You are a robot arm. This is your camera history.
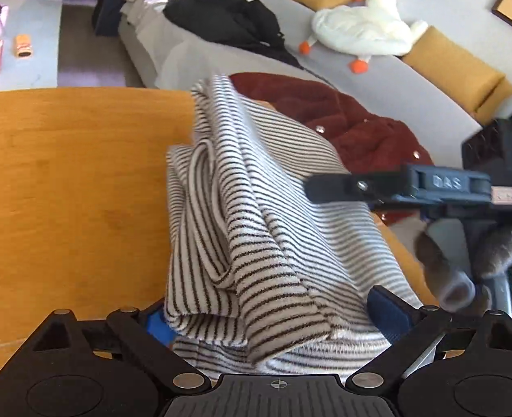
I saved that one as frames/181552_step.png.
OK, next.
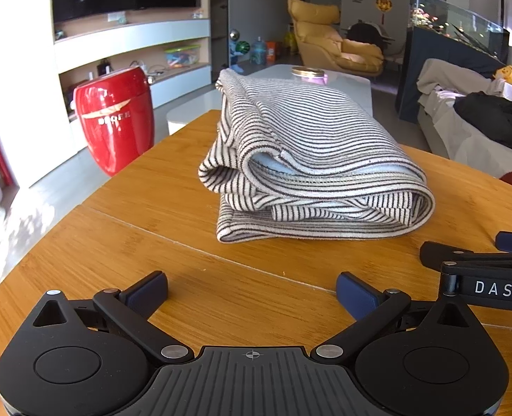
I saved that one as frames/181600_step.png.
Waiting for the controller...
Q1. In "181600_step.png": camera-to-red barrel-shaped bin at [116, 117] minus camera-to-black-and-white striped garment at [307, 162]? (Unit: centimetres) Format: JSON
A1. {"value_cm": 50.6}

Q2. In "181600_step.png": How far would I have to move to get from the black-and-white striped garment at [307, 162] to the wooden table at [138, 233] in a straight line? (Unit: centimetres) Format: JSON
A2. {"value_cm": 13.5}

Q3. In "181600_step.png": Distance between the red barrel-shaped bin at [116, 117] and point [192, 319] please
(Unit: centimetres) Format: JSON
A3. {"value_cm": 72.0}

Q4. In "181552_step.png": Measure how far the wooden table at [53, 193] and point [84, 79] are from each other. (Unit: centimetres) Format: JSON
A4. {"value_cm": 149.7}

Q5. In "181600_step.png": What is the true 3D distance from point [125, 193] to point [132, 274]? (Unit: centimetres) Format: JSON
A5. {"value_cm": 10.1}

